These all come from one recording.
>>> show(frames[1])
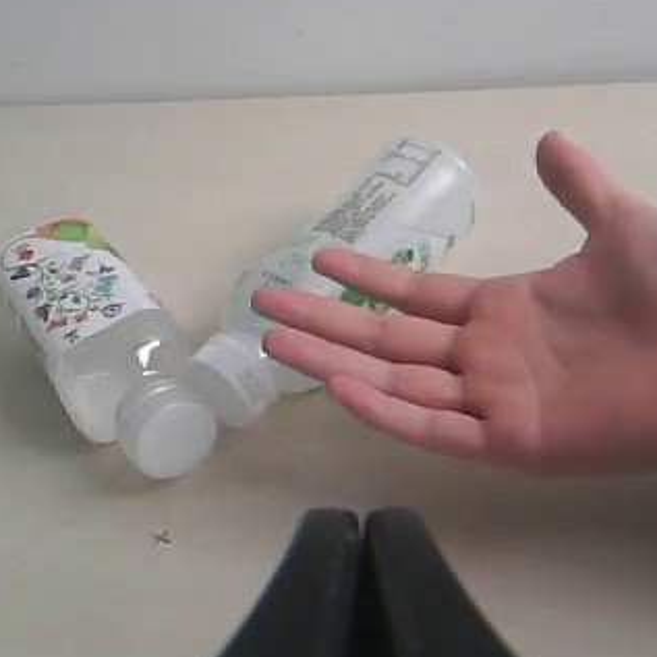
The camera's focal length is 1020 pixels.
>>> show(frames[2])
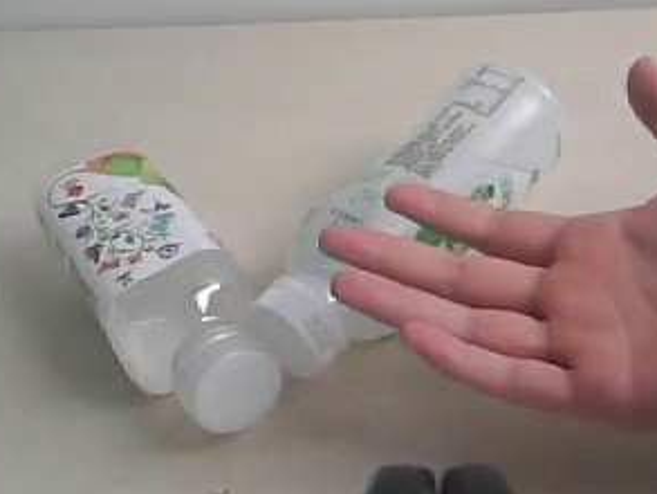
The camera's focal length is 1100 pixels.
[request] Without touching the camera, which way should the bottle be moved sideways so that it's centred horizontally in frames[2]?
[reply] right
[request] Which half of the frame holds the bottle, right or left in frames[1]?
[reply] left
